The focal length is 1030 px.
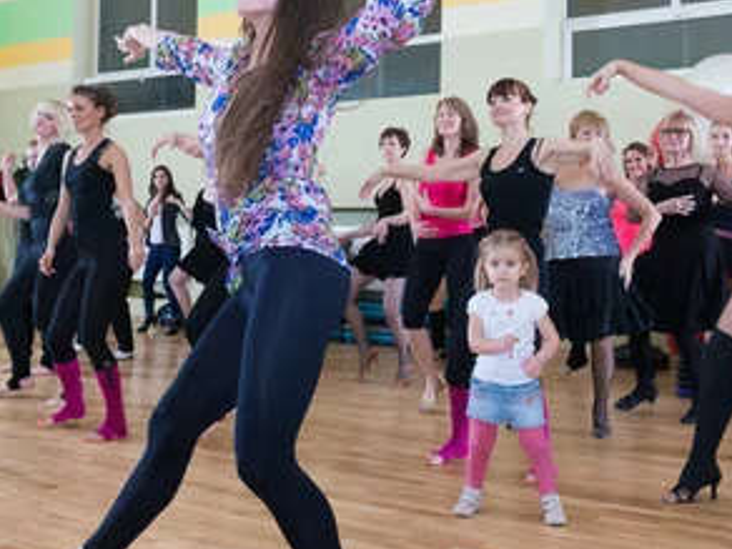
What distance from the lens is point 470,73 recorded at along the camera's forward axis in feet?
24.4

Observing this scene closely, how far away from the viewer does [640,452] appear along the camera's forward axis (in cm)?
402

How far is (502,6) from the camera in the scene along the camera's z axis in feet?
24.0

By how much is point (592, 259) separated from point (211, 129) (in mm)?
2688

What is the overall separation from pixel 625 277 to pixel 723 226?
5.88 feet

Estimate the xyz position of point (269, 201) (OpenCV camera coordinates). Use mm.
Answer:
(-166, -126, 1762)

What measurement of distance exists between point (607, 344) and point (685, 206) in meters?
0.77

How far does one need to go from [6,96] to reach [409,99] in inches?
190

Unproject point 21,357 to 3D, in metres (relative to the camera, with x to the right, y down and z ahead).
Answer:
(-1.68, 0.40, 5.04)

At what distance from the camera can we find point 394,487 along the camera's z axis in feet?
11.0

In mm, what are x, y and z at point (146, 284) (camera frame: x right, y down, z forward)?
(-1750, 75, 8203)

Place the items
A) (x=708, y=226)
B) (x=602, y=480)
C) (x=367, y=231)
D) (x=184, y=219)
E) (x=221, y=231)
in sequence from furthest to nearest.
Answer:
(x=184, y=219)
(x=367, y=231)
(x=708, y=226)
(x=602, y=480)
(x=221, y=231)

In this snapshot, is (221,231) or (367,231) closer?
(221,231)

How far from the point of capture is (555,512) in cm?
293

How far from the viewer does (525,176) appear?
3.51 metres

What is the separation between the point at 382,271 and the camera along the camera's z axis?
241 inches

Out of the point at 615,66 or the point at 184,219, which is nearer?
the point at 615,66

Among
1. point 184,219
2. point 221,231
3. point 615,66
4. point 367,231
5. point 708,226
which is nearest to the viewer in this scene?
point 221,231

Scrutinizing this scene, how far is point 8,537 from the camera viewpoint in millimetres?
2687

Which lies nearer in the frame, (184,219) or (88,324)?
(88,324)

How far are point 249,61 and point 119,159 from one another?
222cm

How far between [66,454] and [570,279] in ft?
6.84

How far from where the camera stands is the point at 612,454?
3949mm
